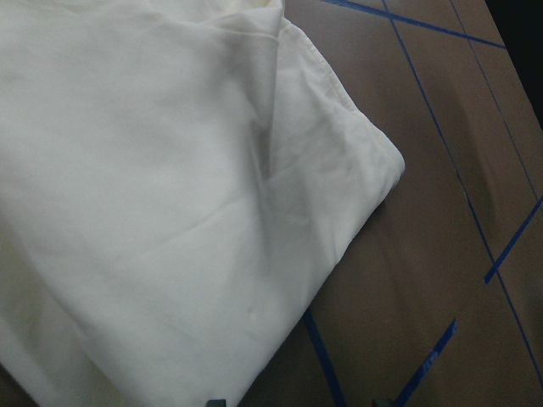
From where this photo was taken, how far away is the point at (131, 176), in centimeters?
I'd estimate 20.6 cm.
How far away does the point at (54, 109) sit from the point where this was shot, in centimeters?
19.2 cm or so.
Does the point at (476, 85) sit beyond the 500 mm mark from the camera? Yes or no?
Yes
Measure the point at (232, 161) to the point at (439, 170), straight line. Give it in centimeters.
Best guess: 37.0 cm.
